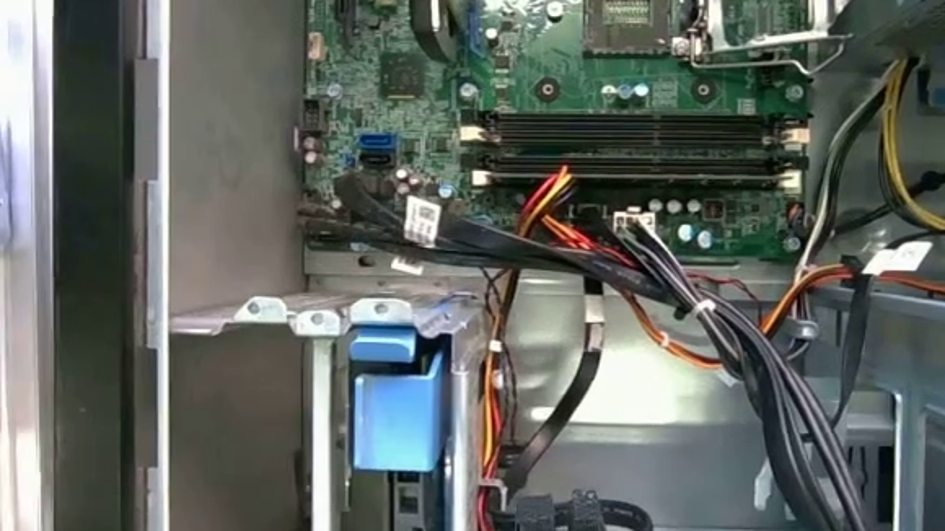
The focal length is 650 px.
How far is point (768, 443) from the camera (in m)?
0.218
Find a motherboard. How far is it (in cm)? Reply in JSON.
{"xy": [518, 18], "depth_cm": 31.4}
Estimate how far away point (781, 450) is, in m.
0.212
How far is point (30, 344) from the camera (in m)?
0.345
